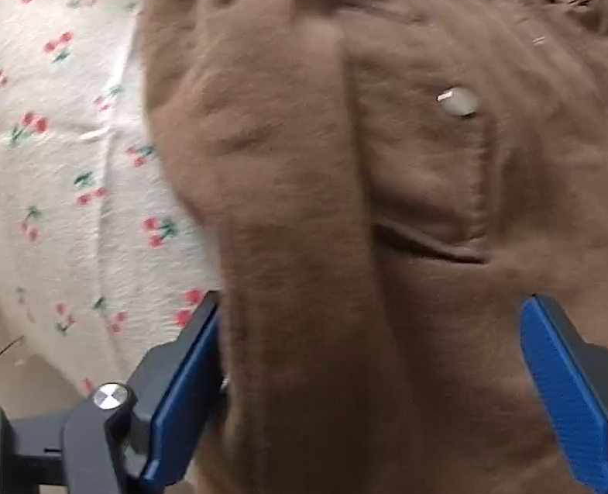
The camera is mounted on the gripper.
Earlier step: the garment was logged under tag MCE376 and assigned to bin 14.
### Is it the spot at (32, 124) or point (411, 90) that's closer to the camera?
spot at (32, 124)

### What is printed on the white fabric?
It has small red cherries with green leaves printed on it.

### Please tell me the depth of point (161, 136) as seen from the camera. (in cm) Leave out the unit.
14.4

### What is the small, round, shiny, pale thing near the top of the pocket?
A button or snap

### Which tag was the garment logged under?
The garment was logged under tag MCE376.

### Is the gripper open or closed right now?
It is open.

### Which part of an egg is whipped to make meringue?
The egg white

